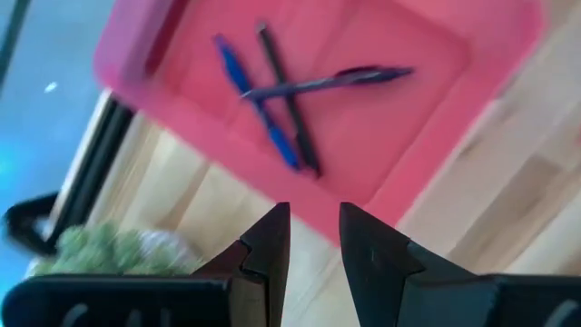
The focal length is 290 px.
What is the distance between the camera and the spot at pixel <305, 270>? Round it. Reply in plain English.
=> The z-distance from the camera to the spot at pixel <305, 270> is 28 centimetres.
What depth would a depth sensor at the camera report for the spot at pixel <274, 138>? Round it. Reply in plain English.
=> The distance between the lens and the spot at pixel <274, 138> is 26 centimetres.
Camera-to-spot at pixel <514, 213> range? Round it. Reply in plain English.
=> The depth of the spot at pixel <514, 213> is 24 centimetres.
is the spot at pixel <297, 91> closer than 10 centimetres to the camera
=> No
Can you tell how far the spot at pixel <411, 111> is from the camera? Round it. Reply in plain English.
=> The range from the camera to the spot at pixel <411, 111> is 24 centimetres.
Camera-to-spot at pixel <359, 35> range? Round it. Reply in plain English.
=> The spot at pixel <359, 35> has a depth from the camera of 24 centimetres.
